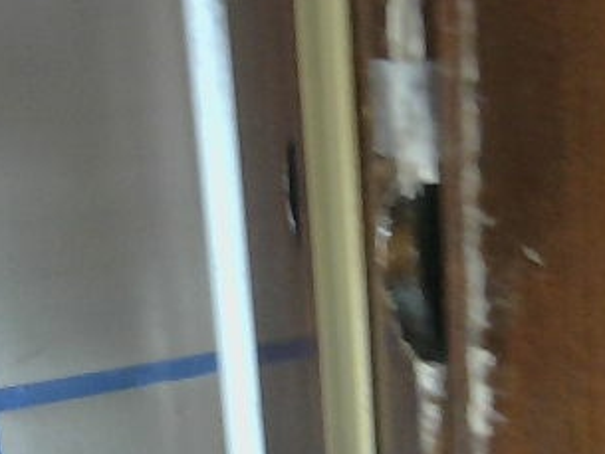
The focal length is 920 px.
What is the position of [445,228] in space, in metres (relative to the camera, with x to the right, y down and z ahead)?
(0.028, 0.000, 0.186)

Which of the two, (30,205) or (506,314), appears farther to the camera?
(30,205)

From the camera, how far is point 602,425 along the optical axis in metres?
0.200

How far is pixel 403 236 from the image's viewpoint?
0.197 metres

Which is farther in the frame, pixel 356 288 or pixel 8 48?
pixel 8 48

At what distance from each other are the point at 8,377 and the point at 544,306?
0.250 m

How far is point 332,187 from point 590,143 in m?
0.059

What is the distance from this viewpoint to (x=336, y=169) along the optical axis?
0.214 metres

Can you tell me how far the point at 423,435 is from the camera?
0.660ft

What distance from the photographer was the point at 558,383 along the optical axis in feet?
0.634

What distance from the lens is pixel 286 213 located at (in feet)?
0.831

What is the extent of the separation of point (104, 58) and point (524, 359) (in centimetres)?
22.5

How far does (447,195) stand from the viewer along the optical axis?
0.598ft

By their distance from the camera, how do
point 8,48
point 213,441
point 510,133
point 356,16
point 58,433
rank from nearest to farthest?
point 510,133 < point 356,16 < point 8,48 < point 58,433 < point 213,441

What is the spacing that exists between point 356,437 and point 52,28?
20.3 centimetres

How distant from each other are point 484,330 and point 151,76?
0.709 ft

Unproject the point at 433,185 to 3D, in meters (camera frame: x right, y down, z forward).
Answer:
(0.026, -0.008, 0.186)

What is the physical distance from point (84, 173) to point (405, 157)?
201 millimetres

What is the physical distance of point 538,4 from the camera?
0.173 m

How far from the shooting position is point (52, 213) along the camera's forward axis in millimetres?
359

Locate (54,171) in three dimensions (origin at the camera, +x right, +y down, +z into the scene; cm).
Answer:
(-9.8, -2.2, 35.6)

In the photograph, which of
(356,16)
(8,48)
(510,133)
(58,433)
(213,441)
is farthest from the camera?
(213,441)

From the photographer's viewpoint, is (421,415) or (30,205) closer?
(421,415)
